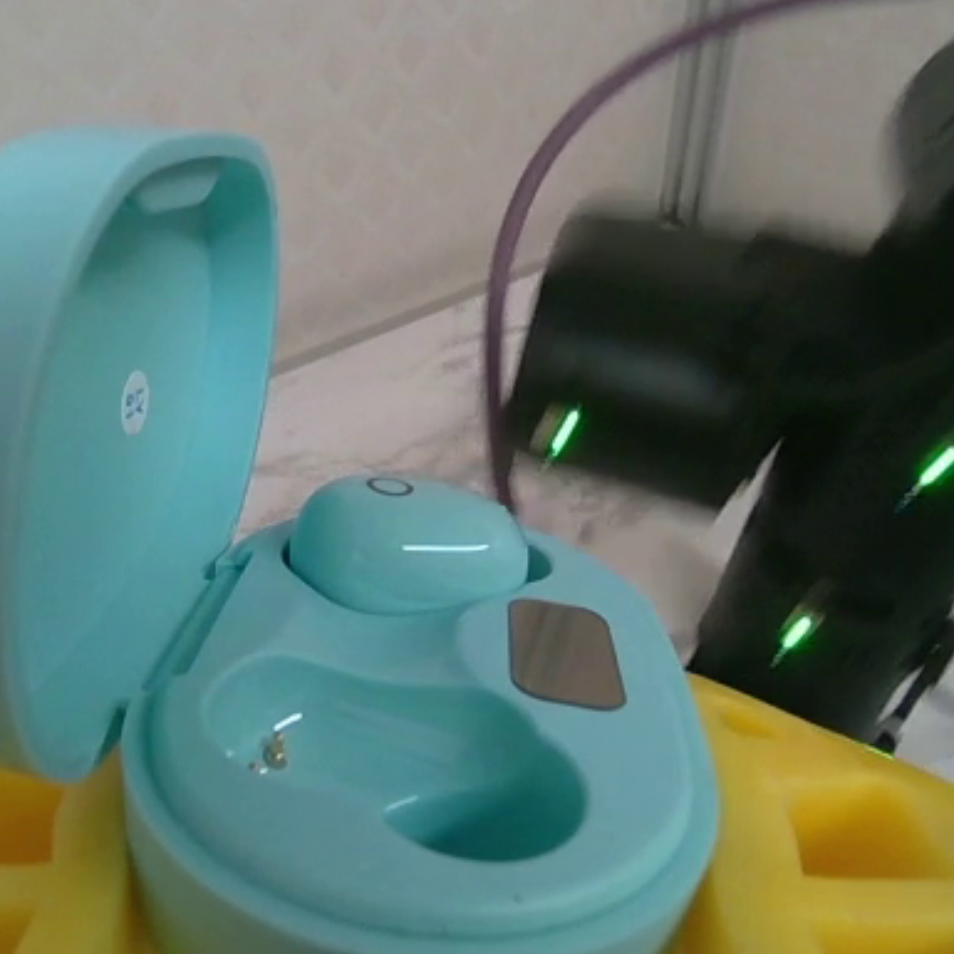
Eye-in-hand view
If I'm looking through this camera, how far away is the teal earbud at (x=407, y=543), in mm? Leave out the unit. 79
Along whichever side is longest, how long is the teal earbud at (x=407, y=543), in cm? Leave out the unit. 2.1
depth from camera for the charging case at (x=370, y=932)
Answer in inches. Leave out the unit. 2.0
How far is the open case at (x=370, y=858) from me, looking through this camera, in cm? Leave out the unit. 5.2
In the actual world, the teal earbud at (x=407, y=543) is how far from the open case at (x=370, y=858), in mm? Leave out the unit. 31
